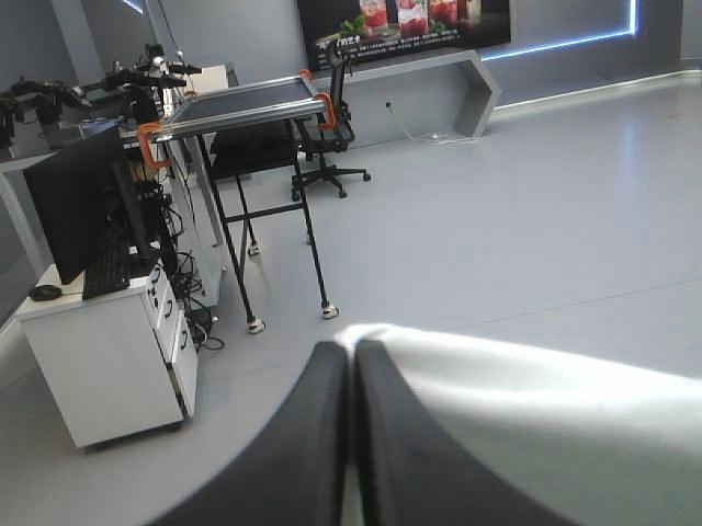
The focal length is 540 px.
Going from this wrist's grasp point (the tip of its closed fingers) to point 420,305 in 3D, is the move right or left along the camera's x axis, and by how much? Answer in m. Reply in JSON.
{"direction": "right", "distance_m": 0.345}

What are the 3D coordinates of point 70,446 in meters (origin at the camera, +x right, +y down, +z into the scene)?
(-1.028, 0.787, 2.044)

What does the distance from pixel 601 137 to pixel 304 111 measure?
10.373 feet

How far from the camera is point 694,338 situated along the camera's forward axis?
79.05 inches

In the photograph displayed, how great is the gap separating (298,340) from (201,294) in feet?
2.082

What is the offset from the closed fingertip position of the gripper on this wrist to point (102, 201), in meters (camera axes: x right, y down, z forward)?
(-0.846, -0.153, 1.771)

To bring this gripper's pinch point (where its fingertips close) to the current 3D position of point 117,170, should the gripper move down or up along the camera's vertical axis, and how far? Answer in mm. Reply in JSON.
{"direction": "up", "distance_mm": 252}

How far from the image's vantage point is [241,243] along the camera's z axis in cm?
332.5

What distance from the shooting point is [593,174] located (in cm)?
368.0

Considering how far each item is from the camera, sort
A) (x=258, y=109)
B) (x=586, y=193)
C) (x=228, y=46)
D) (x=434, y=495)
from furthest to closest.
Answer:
(x=228, y=46), (x=586, y=193), (x=258, y=109), (x=434, y=495)

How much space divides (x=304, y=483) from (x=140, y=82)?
253.6cm

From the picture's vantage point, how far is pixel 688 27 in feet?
17.461

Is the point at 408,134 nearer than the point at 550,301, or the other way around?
the point at 550,301

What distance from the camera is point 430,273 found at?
2.806m

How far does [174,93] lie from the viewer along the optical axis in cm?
254.5

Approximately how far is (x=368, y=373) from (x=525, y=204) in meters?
3.520

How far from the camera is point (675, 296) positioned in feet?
7.441

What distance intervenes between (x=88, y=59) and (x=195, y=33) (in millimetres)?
1010

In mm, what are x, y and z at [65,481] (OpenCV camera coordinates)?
(-961, 842, 1874)

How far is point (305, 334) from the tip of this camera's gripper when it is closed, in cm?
242.5

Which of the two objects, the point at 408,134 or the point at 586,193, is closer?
the point at 586,193

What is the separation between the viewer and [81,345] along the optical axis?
182.0cm

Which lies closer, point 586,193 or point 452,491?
point 452,491

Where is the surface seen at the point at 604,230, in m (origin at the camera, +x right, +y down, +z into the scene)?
(1.379, -0.029, 2.917)

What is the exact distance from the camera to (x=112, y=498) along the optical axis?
1765mm

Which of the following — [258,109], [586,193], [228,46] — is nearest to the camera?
[258,109]

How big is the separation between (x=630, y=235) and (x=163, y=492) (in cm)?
244.9
